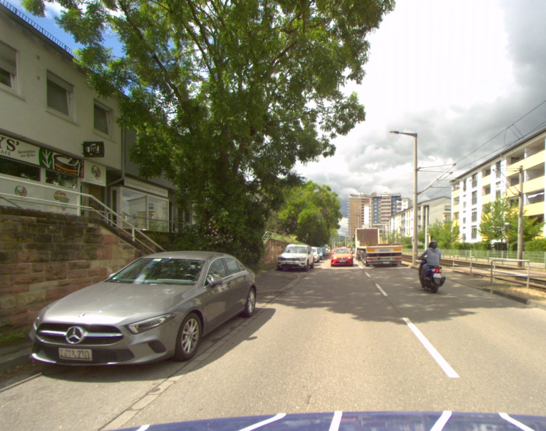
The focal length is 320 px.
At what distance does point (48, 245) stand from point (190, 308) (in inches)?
111

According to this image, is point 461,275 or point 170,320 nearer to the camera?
point 170,320

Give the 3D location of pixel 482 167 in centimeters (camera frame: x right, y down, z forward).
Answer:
(3142, -741, 4396)

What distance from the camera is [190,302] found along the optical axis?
4.86m

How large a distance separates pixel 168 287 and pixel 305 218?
33.4 m

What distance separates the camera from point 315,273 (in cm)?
1917

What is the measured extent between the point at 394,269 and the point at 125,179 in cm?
1470

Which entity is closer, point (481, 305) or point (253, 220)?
point (481, 305)

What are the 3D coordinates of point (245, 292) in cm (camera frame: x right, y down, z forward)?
(-51, 161, 677)

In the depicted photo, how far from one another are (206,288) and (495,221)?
4609 cm

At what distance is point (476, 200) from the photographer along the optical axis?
45910 millimetres

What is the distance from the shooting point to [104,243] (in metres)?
7.25

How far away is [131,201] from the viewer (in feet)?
59.7

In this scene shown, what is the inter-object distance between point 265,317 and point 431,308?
4031mm

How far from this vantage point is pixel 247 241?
1334 centimetres

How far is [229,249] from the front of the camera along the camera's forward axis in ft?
41.2

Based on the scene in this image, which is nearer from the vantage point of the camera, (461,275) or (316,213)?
(461,275)

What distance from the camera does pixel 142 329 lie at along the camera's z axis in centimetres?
404

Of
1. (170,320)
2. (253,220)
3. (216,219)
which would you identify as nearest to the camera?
(170,320)

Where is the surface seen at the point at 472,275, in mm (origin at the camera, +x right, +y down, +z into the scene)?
(9250, 2728, 13249)

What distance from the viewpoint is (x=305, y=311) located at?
8.07m

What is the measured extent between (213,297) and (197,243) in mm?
7146

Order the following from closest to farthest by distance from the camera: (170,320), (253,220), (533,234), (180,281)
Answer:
(170,320) → (180,281) → (253,220) → (533,234)
